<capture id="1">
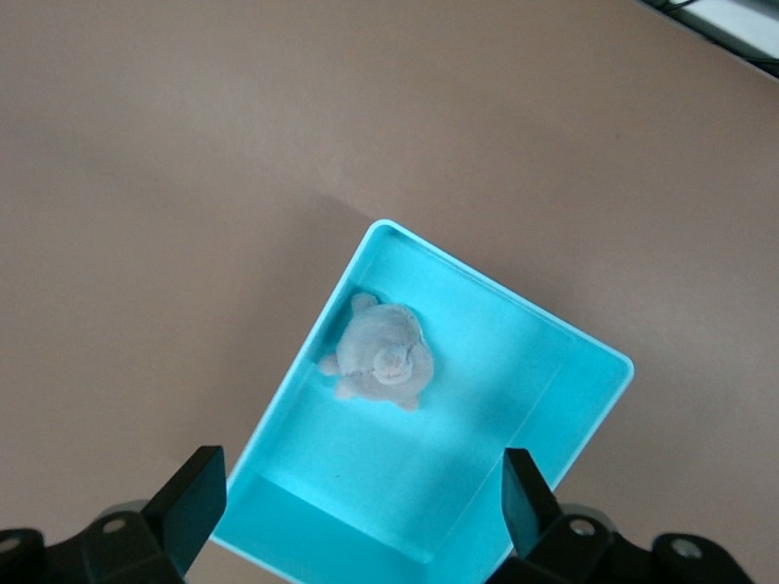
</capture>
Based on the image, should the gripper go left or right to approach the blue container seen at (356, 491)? left
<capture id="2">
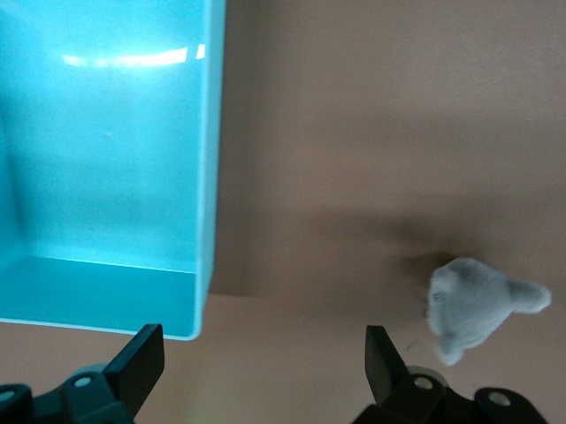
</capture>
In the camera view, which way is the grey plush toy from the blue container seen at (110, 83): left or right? right
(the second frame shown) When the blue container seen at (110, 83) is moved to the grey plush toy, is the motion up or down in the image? down
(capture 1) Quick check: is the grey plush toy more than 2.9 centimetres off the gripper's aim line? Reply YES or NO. NO
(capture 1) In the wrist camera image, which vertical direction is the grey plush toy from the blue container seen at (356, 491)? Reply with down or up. up
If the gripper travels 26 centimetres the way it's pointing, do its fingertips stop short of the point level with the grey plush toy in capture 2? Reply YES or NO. NO
